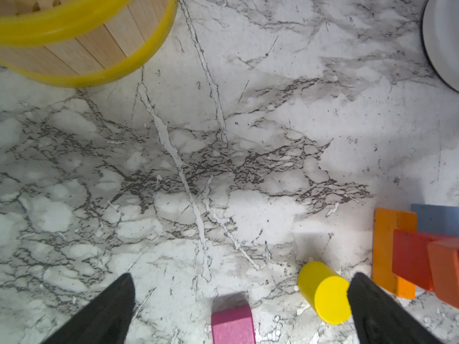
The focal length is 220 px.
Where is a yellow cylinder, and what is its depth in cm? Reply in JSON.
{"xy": [323, 287], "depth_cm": 15.0}
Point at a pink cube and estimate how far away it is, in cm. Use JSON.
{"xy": [232, 322], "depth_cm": 15.6}
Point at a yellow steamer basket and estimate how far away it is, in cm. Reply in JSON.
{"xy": [73, 40], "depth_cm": 12.9}
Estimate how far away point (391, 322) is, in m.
0.067
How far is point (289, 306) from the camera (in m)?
0.176
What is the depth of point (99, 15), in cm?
12.5
